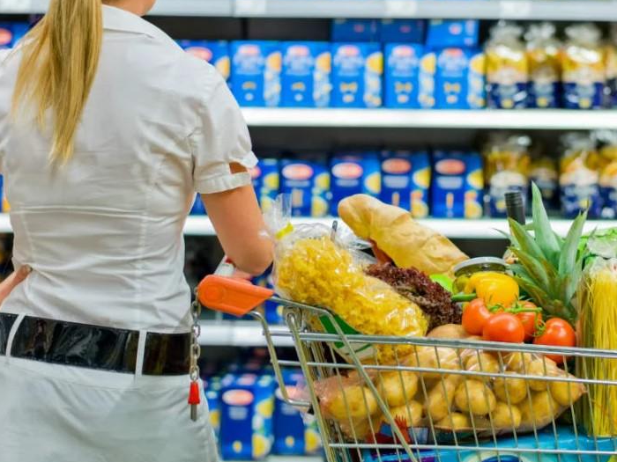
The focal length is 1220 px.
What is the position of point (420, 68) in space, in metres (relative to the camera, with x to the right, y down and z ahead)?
(0.32, -0.46, 3.44)

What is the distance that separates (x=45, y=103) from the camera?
1553mm

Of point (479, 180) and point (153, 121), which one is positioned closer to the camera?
point (153, 121)

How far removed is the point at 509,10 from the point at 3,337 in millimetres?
2102

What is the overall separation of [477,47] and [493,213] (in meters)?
0.52

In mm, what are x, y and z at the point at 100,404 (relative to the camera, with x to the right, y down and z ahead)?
(-268, 223, 1607)

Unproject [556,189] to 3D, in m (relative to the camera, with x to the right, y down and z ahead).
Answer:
(0.74, -0.12, 3.63)

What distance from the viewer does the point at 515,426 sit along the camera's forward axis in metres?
1.49

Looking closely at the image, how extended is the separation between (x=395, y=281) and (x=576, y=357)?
0.90 ft

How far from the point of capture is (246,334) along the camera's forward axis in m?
3.49

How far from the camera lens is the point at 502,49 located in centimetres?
346

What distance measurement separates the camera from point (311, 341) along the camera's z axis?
1.48m

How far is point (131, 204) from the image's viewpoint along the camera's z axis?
5.21 ft

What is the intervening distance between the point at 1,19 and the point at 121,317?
247 cm

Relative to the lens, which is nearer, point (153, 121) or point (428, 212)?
point (153, 121)

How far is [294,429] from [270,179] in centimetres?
74

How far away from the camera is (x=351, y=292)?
150 cm

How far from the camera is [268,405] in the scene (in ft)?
11.7

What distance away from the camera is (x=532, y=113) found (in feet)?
11.2

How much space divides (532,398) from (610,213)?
2.07 meters

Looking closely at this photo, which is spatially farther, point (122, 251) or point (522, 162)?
point (522, 162)
